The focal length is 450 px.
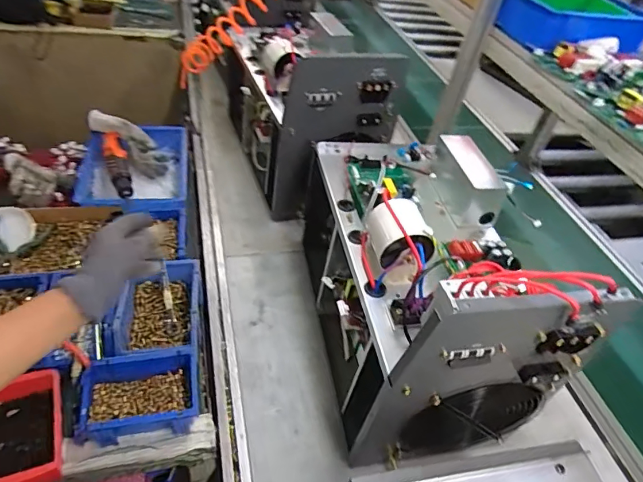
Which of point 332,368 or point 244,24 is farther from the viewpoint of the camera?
point 244,24

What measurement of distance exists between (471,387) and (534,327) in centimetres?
12.4

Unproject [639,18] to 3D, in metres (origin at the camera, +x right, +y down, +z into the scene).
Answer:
(0.674, -0.472, 0.950)

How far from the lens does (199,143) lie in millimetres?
1208

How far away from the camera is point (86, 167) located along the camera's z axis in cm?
98.2

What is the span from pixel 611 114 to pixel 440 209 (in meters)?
0.330

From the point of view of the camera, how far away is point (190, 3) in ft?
6.156

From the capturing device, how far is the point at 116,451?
61.3 centimetres

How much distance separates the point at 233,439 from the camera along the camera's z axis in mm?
688

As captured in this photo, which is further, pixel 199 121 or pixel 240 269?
pixel 199 121

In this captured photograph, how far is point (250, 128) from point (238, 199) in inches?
9.37

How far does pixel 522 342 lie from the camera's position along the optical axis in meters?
0.485

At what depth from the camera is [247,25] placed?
1163 millimetres

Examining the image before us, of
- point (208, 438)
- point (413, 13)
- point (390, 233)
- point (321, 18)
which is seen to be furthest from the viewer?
point (413, 13)

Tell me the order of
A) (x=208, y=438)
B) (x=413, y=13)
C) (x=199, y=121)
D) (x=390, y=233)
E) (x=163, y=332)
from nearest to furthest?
(x=390, y=233)
(x=208, y=438)
(x=163, y=332)
(x=199, y=121)
(x=413, y=13)

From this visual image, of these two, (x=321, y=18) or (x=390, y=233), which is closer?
(x=390, y=233)

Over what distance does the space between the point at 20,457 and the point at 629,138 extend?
38.62 inches

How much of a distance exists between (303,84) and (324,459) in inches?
25.81

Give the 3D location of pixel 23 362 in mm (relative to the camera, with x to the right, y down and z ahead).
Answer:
(-290, 118, 437)

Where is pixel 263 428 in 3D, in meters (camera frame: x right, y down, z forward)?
(-0.091, 0.296, 0.707)

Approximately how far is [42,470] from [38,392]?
0.134 metres

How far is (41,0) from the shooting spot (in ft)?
5.540

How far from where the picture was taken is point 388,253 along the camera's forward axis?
60.3cm
